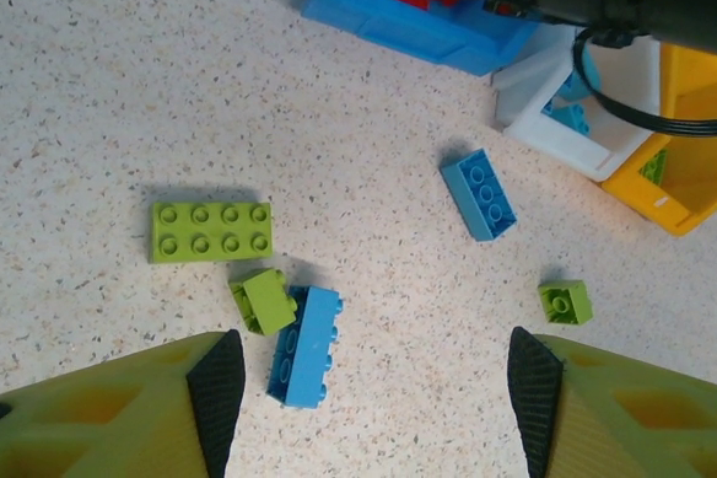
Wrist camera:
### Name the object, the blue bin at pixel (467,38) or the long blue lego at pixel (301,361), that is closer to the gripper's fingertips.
the long blue lego

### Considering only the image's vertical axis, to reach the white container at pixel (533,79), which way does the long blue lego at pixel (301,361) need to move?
up

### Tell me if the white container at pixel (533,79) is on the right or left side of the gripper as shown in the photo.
right

